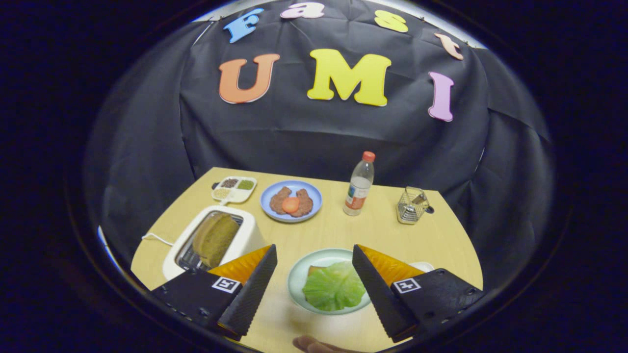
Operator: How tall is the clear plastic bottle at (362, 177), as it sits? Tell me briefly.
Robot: In this pose, the height of the clear plastic bottle at (362, 177) is 23 cm.
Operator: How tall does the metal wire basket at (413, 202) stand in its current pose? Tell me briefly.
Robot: In this pose, the height of the metal wire basket at (413, 202) is 15 cm.
